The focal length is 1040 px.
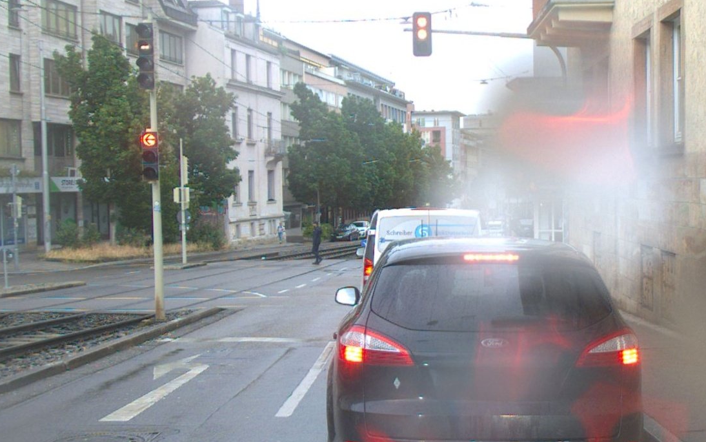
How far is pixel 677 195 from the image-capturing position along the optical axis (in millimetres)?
14155

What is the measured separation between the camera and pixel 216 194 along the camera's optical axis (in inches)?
2594

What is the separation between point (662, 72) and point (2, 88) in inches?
1763

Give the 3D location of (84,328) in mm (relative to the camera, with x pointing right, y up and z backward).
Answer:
(-5139, -1974, -20533)

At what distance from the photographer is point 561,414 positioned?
5.12m

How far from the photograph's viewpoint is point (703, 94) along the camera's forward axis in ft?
42.2

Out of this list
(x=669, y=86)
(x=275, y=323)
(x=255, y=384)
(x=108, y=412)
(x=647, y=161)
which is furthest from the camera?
(x=275, y=323)

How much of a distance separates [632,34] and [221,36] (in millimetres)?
58068

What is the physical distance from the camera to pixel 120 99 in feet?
177

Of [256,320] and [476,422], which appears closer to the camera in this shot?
[476,422]

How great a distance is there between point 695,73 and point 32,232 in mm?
47869

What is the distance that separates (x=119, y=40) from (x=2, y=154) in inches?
490

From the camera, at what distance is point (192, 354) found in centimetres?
1376

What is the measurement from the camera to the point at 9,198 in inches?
2118

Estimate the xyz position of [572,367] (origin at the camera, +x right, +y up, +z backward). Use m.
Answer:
(1.10, -0.70, -5.14)

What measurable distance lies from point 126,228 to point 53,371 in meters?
47.5

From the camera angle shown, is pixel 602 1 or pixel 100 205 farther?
pixel 100 205

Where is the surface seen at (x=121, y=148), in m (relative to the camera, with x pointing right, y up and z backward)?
(-11.45, 3.41, -53.01)

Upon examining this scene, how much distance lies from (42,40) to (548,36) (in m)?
41.0

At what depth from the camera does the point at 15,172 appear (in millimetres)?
46362

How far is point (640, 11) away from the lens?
16.4 m

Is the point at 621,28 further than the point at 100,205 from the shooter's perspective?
No

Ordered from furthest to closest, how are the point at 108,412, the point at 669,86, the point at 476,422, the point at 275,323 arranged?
the point at 275,323
the point at 669,86
the point at 108,412
the point at 476,422
